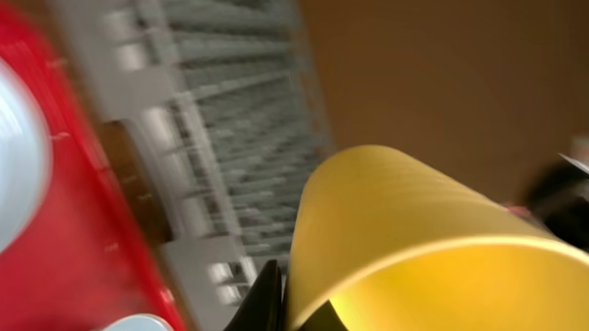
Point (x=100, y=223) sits 12in from the camera.
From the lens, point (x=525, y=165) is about 28in away.
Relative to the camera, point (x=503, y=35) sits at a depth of 25in.
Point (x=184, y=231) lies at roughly 14in from the camera.
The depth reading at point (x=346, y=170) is 4in.
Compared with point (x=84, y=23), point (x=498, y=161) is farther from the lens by 16in.
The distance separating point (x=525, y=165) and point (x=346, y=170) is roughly 30in.
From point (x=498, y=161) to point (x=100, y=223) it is 30in.
